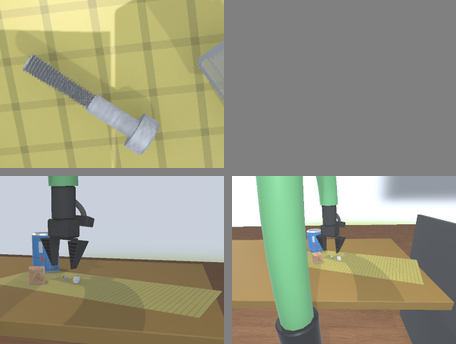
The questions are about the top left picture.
Let me know the depth of the bolt at (98,106).
1: 3.4cm 2: 13.4cm 3: 6.8cm 4: 26.5cm
-> 2
Find the distance between pixel (181,158) and the camera.
1: 14.2cm 2: 20.4cm
-> 1
What's the as-the-crow-flies distance from the bolt at (98,106) to pixel (166,54)?
1: 1.0cm 2: 0.2cm 3: 0.5cm 4: 2.1cm
-> 4
From where this photo was taken, how far away is pixel (68,112)?
1: 8.9cm 2: 14.3cm
-> 2
Based on this photo, what's the distance between pixel (100,125) and pixel (68,112)?
1: 0.9cm 2: 1.9cm
-> 1
What is the direct line distance between pixel (181,158) and pixel (132,76)?
1: 3.6cm 2: 2.5cm
-> 2
